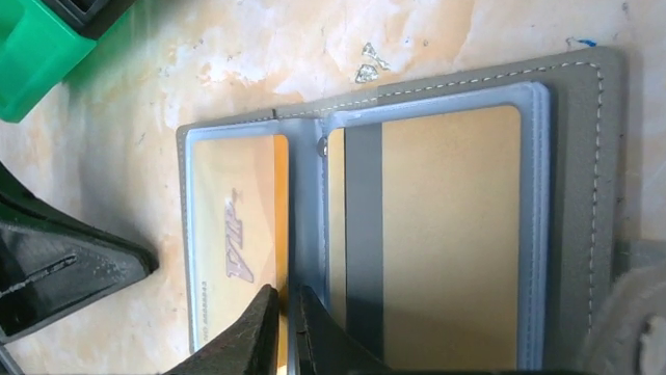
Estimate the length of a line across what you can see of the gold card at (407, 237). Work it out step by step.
Real size: about 5.4 cm
Endpoints: (329, 237), (517, 237)
Size in the image = 517 - 329 = 188 px
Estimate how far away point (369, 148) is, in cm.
13.1
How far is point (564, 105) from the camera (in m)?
0.103
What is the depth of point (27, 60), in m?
0.227
